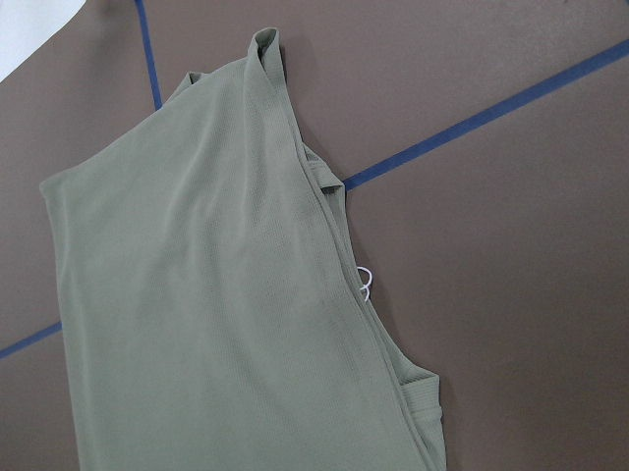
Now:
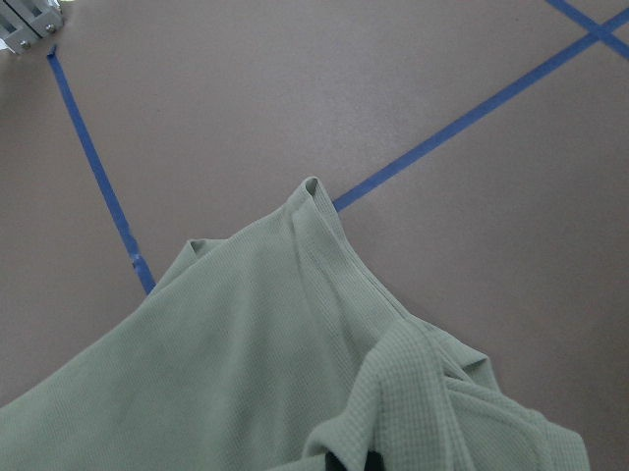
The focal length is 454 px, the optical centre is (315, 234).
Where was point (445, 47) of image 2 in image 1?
[474, 30]
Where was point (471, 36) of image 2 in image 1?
[505, 19]
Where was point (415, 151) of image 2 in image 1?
[408, 151]
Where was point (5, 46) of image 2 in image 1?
out of view
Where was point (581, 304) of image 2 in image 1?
[505, 340]
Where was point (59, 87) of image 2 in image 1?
[141, 31]
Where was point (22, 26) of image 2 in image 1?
out of view
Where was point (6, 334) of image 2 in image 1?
[93, 247]
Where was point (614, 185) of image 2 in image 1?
[588, 230]
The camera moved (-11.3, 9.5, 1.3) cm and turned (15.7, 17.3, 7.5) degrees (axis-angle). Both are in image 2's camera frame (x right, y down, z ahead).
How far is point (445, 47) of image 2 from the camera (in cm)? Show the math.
Same point in image 1: (474, 30)
Lens distortion: small
With the camera's turn undone = (474, 30) rotated by (-15.7, -17.3, -7.5) degrees = (307, 165)
Shift in x = 307 - 445 = -138 px
Pixels from centre = 307 - 315 = -8 px
Depth = (focal length × move right - pixels from centre × move ahead) / shift = (454 × (-11.3) - (-8) × 1.3) / (-138) = (-5130.2 - (-10.4)) / (-138) = -5119.8 / (-138) = 37.1 cm
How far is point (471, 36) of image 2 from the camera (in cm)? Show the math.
Same point in image 1: (505, 19)
Lens distortion: small
With the camera's turn undone = (505, 19) rotated by (-15.7, -17.3, -7.5) degrees = (331, 155)
Shift in x = 331 - 471 = -140 px
Pixels from centre = 331 - 315 = 16 px
Depth = (focal length × move right - pixels from centre × move ahead) / shift = (454 × (-11.3) - 16 × 1.3) / (-140) = (-5130.2 - 20.8) / (-140) = -5151 / (-140) = 36.8 cm
